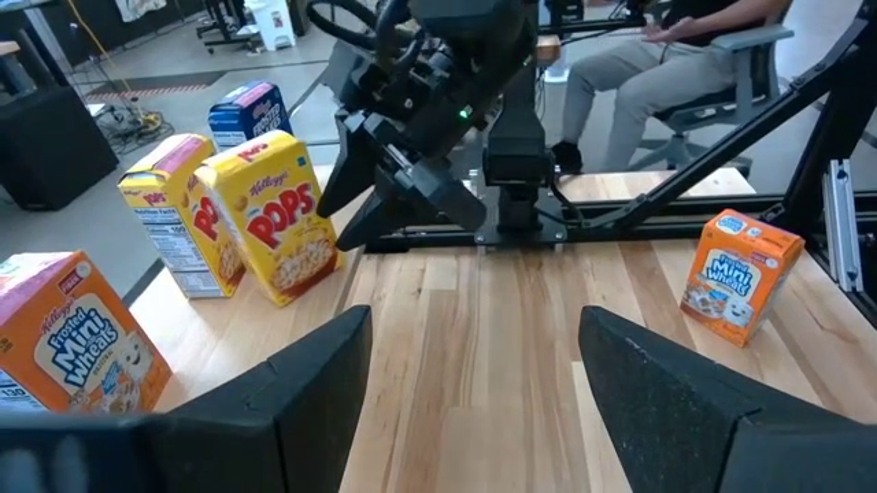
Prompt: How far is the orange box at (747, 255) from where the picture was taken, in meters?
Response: 0.42 m

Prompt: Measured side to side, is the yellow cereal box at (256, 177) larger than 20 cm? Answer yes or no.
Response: no

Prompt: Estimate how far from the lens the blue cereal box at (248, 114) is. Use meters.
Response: 0.43 m

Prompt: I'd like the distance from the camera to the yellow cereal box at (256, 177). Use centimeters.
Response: 32 cm

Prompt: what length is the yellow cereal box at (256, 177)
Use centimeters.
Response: 13 cm

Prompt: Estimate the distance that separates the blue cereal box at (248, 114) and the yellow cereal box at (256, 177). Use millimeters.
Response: 144 mm

